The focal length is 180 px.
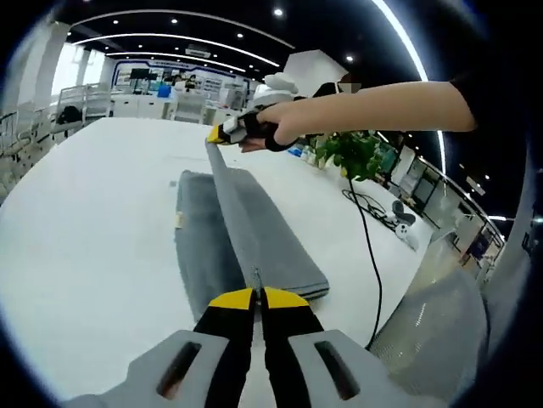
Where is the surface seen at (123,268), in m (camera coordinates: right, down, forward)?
(-0.172, 0.074, 0.157)

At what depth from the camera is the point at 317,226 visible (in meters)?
0.41

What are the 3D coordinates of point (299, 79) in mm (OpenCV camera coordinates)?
(668, -2557, 2919)

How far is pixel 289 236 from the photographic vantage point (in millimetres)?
312

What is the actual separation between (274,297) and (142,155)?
0.51m

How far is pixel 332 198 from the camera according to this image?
61.7 cm

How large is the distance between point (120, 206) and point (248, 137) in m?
0.26

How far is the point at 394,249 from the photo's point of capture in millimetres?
464

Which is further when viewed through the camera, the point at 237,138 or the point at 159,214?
the point at 237,138

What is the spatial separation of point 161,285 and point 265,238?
6.95 inches

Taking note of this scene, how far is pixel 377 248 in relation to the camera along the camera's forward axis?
1.396 ft

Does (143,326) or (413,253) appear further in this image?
(413,253)

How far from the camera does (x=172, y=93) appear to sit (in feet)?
7.63

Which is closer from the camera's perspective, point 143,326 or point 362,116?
point 143,326

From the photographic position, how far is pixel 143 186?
0.30 m

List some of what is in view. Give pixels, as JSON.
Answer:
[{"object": "white table", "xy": [85, 221]}, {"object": "grey towel", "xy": [247, 229]}]

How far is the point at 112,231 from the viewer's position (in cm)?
18.7

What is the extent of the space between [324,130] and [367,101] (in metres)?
0.07
